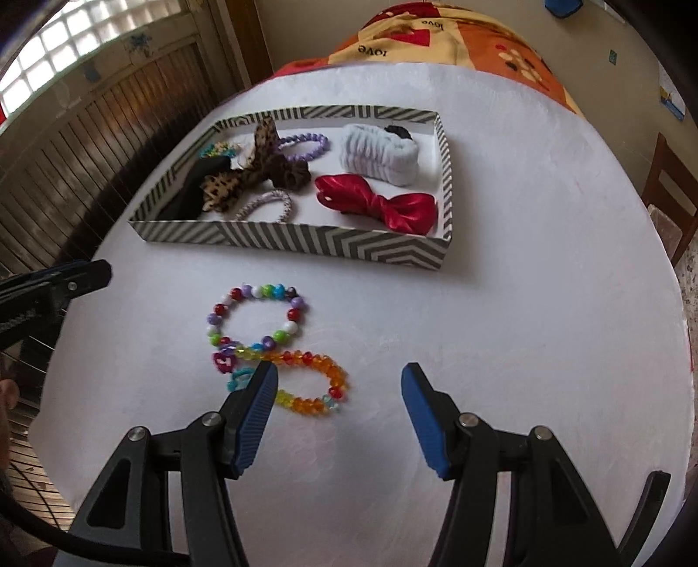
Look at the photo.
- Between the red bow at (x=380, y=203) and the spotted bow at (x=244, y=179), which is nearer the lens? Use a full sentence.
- In this photo, of the spotted bow at (x=244, y=179) and the red bow at (x=380, y=203), the one closer to the camera is the red bow.
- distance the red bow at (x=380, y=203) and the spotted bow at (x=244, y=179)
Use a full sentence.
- The Euclidean distance from the red bow at (x=380, y=203) to the spotted bow at (x=244, y=179) measures 146 mm.
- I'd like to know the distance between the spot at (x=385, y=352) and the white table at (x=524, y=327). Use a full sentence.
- The distance from the spot at (x=385, y=352) to the white table at (x=524, y=327) is 108 mm.
